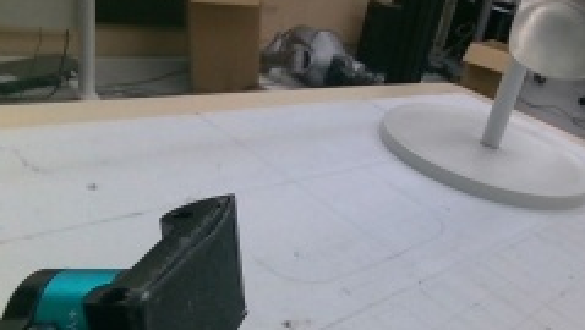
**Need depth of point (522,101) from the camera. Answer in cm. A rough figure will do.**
I'd estimate 334 cm.

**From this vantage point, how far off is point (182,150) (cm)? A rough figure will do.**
40 cm, roughly.

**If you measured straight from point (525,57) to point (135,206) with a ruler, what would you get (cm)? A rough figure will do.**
About 33 cm apart.

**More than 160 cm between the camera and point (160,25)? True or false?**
true

